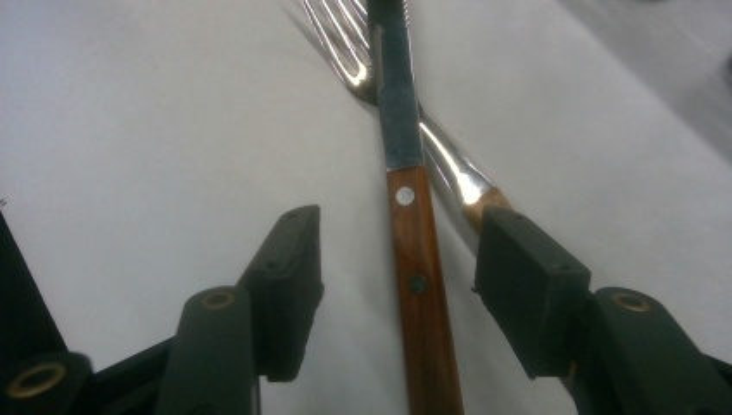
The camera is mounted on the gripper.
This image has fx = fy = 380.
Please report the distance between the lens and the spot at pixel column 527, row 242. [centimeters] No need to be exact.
The range from the camera to the spot at pixel column 527, row 242 is 8 cm.
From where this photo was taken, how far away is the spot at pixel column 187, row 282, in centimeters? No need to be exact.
The depth of the spot at pixel column 187, row 282 is 13 cm.
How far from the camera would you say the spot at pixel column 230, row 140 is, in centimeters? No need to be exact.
In this image, the depth of the spot at pixel column 230, row 140 is roughly 14 cm.
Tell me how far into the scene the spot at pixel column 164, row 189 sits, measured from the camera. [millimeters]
The spot at pixel column 164, row 189 lies at roughly 137 mm from the camera.
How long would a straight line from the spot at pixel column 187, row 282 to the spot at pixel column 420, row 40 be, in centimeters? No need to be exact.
A string stretched from the spot at pixel column 187, row 282 to the spot at pixel column 420, row 40 would measure 12 cm.
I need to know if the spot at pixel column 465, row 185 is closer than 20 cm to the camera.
Yes.
